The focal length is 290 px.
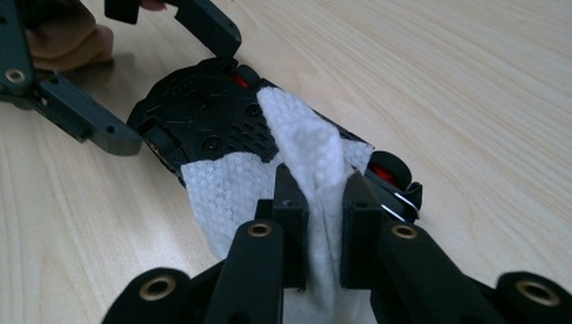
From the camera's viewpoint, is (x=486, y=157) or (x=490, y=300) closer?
(x=490, y=300)

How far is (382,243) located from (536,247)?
0.114m

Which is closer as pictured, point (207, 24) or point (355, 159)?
point (355, 159)

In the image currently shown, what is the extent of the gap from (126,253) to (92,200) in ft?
0.135

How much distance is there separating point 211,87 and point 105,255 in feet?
0.329

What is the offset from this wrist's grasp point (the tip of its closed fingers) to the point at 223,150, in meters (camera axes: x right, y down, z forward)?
(-0.036, -0.014, 0.016)

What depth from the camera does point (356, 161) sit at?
10.6 cm

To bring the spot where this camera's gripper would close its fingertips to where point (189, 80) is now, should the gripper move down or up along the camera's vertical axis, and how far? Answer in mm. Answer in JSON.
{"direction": "up", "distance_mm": 54}

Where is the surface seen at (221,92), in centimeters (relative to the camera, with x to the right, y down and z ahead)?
(-3.4, -3.8, 15.6)

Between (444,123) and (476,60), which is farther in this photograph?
(476,60)

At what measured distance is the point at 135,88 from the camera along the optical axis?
21.1 centimetres

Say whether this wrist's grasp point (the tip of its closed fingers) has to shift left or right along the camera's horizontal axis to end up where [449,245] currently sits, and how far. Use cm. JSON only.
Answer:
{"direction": "right", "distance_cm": 6.7}

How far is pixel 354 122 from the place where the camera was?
18.0 centimetres

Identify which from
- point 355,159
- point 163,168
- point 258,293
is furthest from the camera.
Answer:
point 163,168

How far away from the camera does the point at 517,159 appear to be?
15.7 cm

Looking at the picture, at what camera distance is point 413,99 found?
0.188 meters

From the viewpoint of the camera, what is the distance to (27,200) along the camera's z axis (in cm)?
16.3

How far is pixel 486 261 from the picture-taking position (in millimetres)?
130

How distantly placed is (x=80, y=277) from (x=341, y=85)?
183mm

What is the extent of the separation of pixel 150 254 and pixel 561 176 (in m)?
0.212

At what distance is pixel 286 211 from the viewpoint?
7.5 centimetres

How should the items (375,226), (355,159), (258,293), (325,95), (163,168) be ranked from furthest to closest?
1. (325,95)
2. (163,168)
3. (355,159)
4. (375,226)
5. (258,293)

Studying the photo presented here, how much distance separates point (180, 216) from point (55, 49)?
12.7cm

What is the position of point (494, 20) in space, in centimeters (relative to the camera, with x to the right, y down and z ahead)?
(16.6, -11.2, 23.0)

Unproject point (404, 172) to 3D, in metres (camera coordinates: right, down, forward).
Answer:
(0.045, 0.003, 0.110)

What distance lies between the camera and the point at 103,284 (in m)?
0.135

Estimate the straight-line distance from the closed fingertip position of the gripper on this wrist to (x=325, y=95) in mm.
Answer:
99
